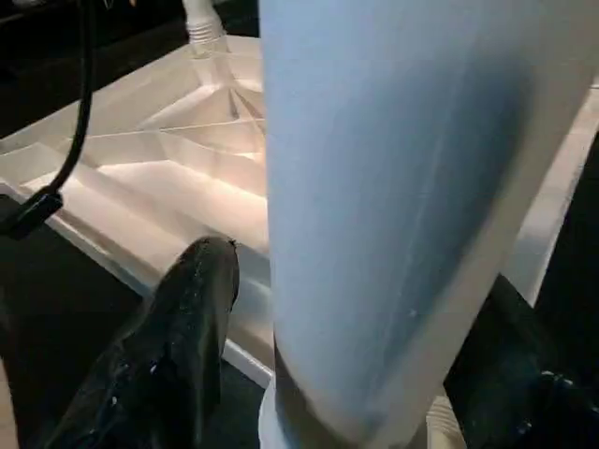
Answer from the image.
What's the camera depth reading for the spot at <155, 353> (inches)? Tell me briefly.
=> Along the camera's viewing axis, the spot at <155, 353> is 2 inches out.
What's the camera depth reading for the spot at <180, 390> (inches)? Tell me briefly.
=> Along the camera's viewing axis, the spot at <180, 390> is 2 inches out.
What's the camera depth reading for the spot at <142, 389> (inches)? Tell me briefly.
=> Along the camera's viewing axis, the spot at <142, 389> is 2 inches out.
